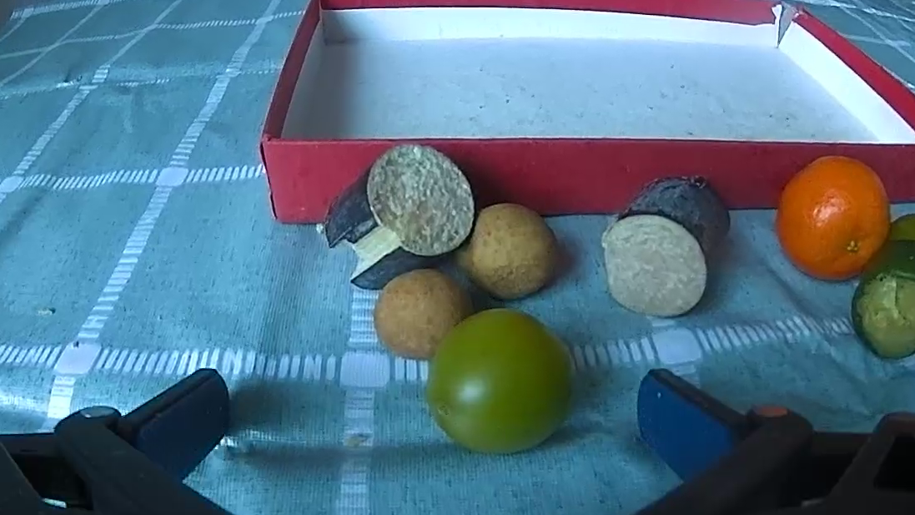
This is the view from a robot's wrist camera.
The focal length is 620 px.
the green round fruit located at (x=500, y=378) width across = 1.3 inches
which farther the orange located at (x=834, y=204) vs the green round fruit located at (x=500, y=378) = the orange
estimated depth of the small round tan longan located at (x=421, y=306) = 6.2 inches
